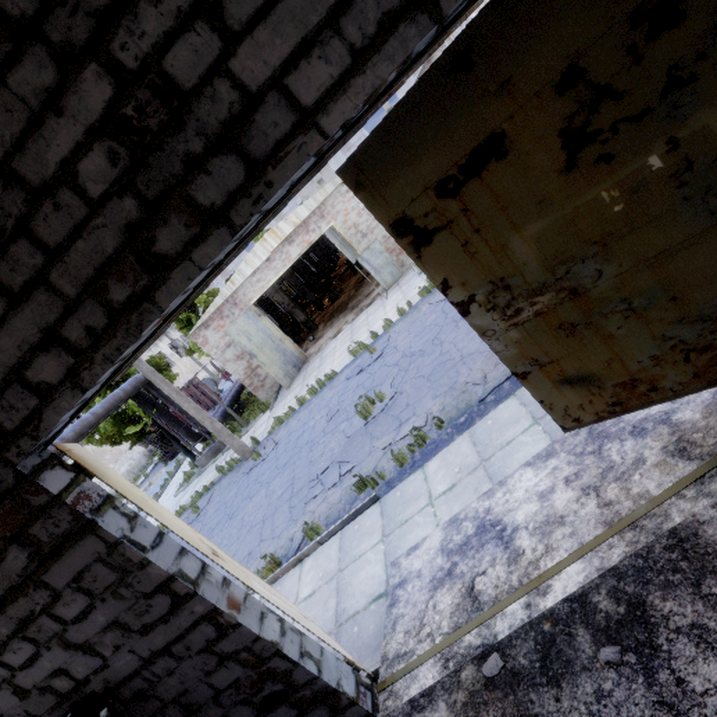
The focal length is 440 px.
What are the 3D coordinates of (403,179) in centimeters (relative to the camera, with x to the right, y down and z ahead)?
(42, -161, 400)

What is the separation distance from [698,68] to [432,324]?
10039 millimetres

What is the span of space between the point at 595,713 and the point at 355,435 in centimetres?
798

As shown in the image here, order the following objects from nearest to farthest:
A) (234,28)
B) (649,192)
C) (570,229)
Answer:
(234,28) → (649,192) → (570,229)

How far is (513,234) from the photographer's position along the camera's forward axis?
393 centimetres

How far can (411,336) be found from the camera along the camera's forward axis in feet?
43.9

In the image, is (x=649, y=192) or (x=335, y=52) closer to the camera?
(x=335, y=52)

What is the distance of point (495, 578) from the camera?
451cm

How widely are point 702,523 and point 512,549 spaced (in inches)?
72.3

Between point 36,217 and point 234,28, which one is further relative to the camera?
point 36,217

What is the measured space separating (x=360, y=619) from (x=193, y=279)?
5298 mm

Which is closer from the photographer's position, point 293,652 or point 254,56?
point 254,56

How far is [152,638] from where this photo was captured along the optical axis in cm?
390

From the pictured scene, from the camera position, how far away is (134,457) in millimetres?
43605

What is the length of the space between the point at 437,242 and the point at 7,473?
13.0 ft

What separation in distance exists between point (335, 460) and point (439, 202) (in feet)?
26.0

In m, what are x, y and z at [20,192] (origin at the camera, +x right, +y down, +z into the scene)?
(-1.98, -0.98, 2.69)

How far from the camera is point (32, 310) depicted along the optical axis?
9.61 ft

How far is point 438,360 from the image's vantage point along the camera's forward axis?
34.8ft

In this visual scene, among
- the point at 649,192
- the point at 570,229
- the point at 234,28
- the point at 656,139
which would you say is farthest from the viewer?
the point at 570,229

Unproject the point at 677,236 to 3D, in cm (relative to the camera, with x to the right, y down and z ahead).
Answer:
(255, -97, 346)

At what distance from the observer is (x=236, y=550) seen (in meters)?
11.2

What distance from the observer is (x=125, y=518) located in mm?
3701
